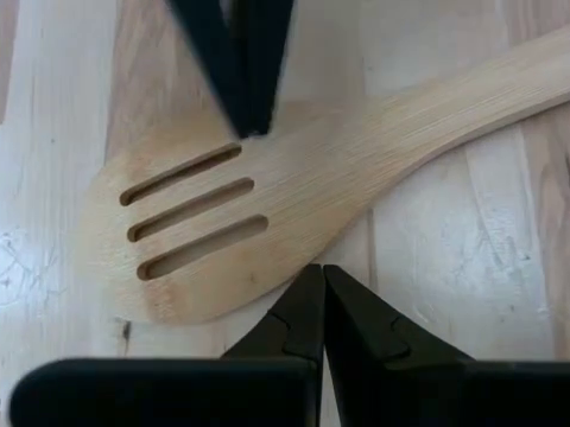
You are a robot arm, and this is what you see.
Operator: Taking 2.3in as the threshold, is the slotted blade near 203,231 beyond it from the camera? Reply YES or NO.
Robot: YES
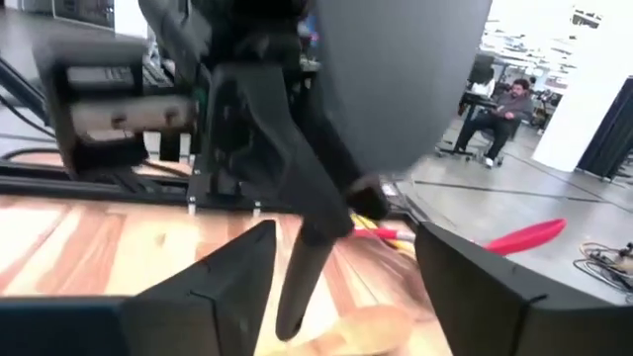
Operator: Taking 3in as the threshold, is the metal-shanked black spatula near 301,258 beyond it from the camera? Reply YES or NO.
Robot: YES
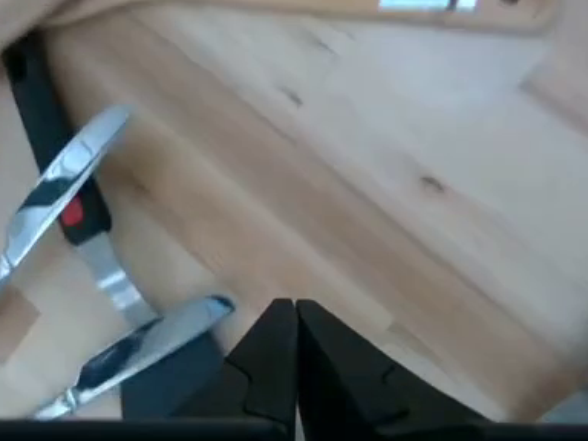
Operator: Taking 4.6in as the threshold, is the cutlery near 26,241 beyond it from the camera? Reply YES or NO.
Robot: YES
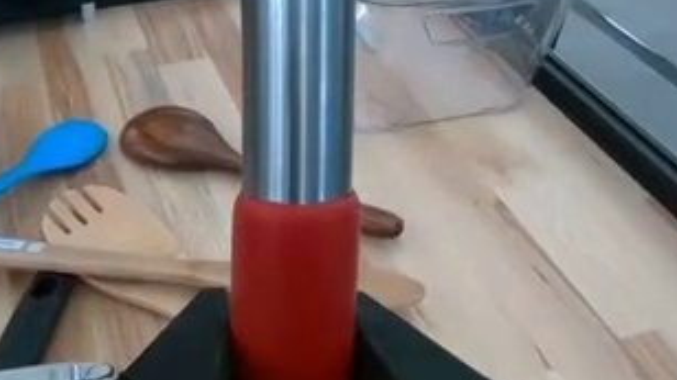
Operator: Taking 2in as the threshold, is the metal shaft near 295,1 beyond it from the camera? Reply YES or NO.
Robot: YES
